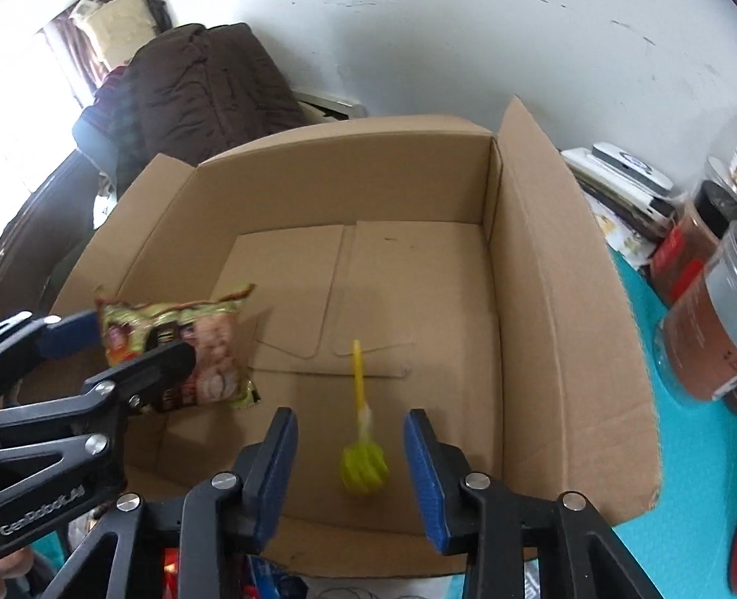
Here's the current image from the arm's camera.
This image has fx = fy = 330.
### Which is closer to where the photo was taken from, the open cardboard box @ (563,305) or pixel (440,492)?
Pixel (440,492).

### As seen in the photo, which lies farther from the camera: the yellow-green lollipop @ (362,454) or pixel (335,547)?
The yellow-green lollipop @ (362,454).

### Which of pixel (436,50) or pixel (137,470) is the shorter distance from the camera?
Pixel (137,470).

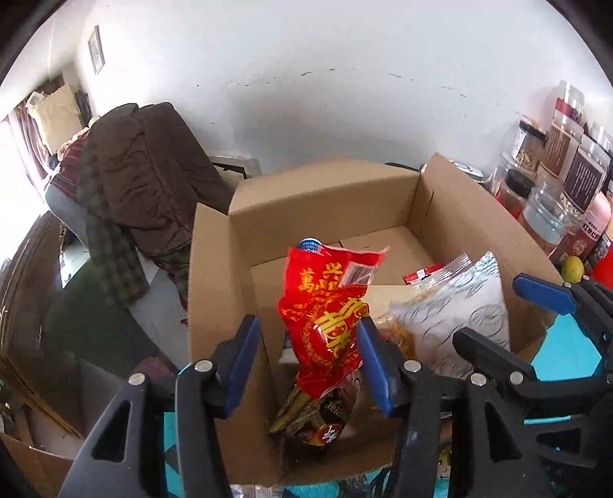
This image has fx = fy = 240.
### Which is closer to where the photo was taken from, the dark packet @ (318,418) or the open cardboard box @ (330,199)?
The dark packet.

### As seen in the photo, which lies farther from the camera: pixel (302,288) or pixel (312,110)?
Pixel (312,110).

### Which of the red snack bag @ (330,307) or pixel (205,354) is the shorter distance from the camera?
Pixel (205,354).

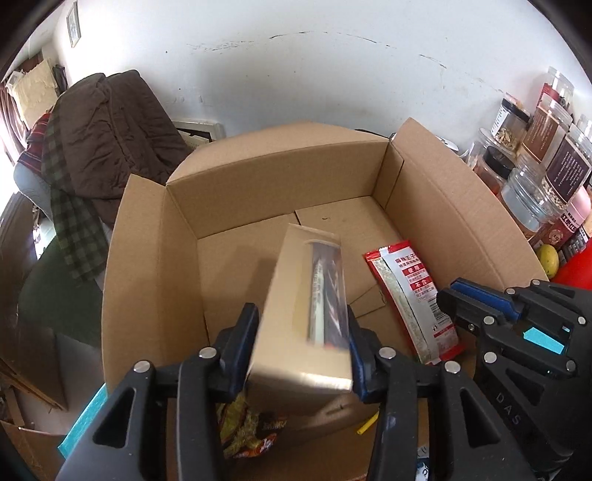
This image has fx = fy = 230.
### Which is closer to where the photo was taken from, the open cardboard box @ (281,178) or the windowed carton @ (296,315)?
The windowed carton.

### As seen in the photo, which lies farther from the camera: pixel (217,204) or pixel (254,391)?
Pixel (217,204).

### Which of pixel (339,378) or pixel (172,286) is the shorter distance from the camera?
Pixel (339,378).

